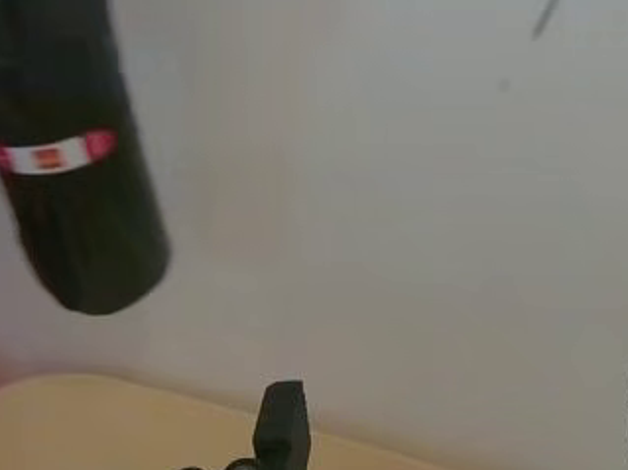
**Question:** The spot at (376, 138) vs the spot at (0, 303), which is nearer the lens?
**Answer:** the spot at (376, 138)

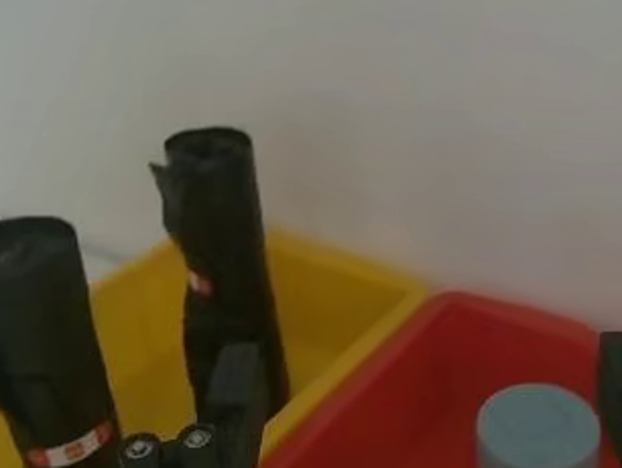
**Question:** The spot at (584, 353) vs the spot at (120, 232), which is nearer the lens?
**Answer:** the spot at (584, 353)

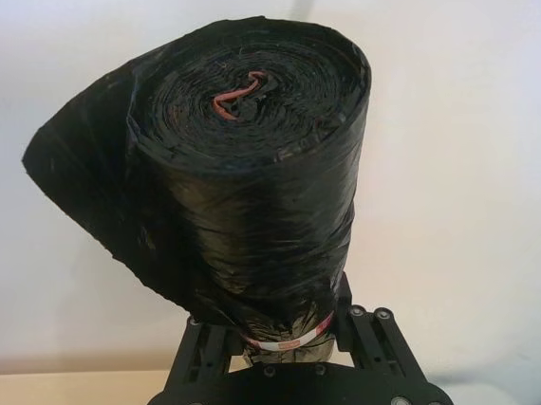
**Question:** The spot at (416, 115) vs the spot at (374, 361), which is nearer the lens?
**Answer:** the spot at (374, 361)

